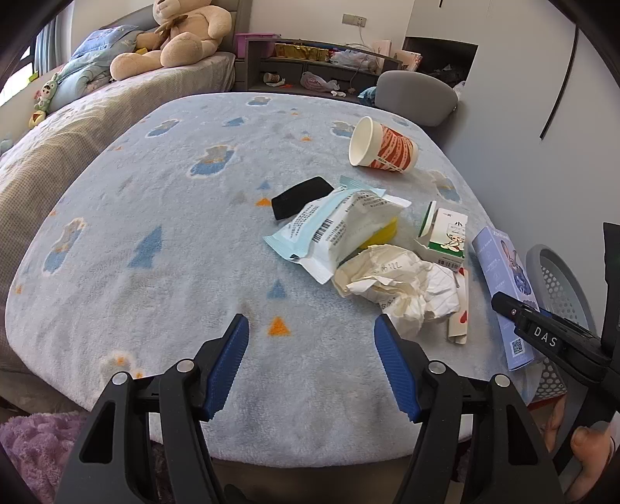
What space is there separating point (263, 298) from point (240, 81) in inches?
60.85

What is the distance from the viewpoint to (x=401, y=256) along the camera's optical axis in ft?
0.546

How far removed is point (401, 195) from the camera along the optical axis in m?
0.278

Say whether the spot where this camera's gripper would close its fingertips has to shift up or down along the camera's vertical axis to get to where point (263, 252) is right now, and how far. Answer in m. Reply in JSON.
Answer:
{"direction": "up", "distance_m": 0.044}

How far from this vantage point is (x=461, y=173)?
2.453 feet

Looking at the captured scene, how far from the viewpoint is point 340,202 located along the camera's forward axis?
0.176 metres

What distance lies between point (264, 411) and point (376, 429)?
0.238 ft

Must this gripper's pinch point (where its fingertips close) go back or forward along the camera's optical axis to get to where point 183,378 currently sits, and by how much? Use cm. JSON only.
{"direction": "back", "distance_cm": 6.5}

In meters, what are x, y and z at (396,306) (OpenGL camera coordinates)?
(0.054, -0.027, -0.144)

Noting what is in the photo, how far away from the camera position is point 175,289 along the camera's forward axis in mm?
162

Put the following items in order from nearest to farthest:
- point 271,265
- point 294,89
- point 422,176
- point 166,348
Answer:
point 166,348, point 271,265, point 422,176, point 294,89

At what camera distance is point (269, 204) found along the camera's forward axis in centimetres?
23.0

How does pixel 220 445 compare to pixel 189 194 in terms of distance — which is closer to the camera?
pixel 220 445

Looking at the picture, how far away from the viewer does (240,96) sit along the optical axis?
18.17 inches

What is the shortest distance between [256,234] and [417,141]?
419 millimetres

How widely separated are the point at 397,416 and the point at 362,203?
0.161 meters

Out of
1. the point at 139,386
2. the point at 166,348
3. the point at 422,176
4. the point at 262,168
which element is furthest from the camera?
the point at 422,176

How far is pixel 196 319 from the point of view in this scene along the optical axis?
15.1cm

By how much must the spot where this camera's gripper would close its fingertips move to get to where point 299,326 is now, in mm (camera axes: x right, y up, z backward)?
(-8, -8, -31)

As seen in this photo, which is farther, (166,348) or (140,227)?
(140,227)

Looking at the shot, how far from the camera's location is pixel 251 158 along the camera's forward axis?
0.917 feet

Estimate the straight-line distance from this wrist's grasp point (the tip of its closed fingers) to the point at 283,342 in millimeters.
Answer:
33

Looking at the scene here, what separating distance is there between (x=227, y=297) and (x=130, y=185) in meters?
0.220

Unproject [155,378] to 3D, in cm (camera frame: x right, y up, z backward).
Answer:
(-6.0, -4.4, -7.0)

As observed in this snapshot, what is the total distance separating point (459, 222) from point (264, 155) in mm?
250

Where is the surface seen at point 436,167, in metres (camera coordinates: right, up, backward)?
(0.221, 0.172, -0.356)
